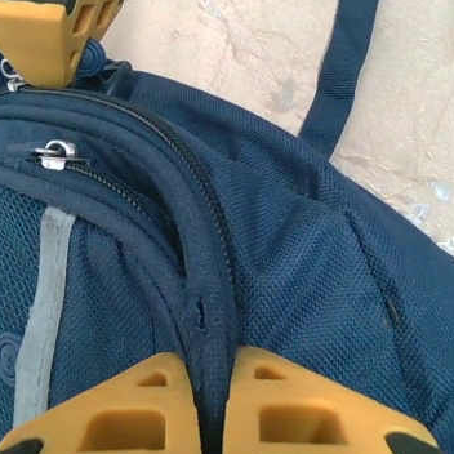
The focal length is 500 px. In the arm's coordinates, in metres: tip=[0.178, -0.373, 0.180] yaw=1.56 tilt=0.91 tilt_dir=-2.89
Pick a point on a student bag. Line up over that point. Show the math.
Student bag: pixel (365, 311)
Going straight down, the gripper lands at: (315, 398)
Offset right in the image: about 0.029 m
Offset up in the image: about 0.014 m
Image right, in the arm's axes = (cos(yaw), sin(yaw)) = (cos(1.56), sin(1.56)) = (0.011, 1.000)
Image up, in the arm's axes = (-sin(yaw), cos(yaw)) = (-1.000, 0.011)
Move = offset right * image right + offset up * image up = 0.029 * (0.011, 1.000) + 0.014 * (-1.000, 0.011) = (-0.014, 0.029) m
New position = tip + move = (0.178, -0.373) + (-0.014, 0.029) = (0.164, -0.344) m
Distance to move = sqrt((-0.014)^2 + 0.029^2) = 0.032 m
Lined up before moving (within 0.02 m)? 0.032 >= 0.02, so no
